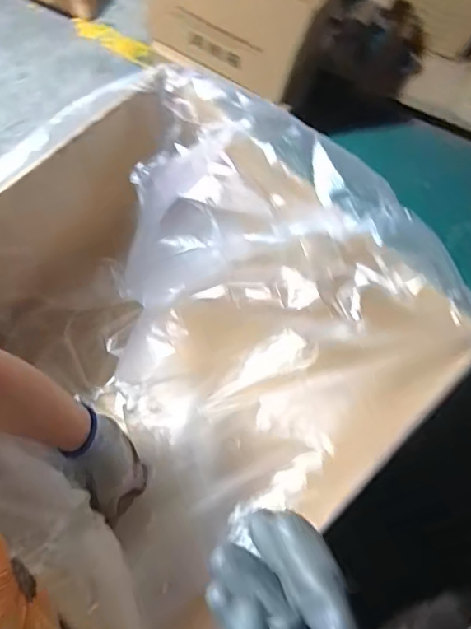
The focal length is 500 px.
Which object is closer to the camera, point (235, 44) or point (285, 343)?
point (285, 343)

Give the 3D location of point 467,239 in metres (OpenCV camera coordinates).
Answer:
(0.744, -0.264, 1.737)

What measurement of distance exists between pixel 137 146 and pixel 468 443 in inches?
43.74

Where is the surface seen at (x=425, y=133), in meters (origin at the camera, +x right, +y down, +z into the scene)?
(0.590, -0.587, 1.613)

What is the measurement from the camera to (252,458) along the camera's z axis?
0.468 metres

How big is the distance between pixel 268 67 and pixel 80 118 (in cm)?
98.8

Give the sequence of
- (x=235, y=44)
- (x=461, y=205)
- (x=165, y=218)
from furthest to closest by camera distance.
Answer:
(x=461, y=205)
(x=235, y=44)
(x=165, y=218)

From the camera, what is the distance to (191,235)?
0.461 m

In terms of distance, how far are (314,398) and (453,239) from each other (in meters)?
1.483

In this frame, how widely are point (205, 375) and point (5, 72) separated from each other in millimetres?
1560

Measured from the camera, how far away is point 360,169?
47.1 centimetres

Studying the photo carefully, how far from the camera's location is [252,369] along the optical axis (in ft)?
1.648

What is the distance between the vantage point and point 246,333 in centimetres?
56.9

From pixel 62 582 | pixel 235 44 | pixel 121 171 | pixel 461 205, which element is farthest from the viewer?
pixel 461 205

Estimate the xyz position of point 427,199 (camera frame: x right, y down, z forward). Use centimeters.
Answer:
(62.8, -40.1, 173.1)

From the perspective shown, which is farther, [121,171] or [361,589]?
[361,589]

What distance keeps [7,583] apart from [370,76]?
161.1 centimetres

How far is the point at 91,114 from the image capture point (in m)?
0.490

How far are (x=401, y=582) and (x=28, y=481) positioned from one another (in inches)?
44.12

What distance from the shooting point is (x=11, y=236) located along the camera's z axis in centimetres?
54.3

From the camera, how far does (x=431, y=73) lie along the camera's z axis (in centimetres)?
152.8

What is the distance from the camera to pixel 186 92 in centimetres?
50.9

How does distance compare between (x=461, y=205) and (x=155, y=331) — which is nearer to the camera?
(x=155, y=331)
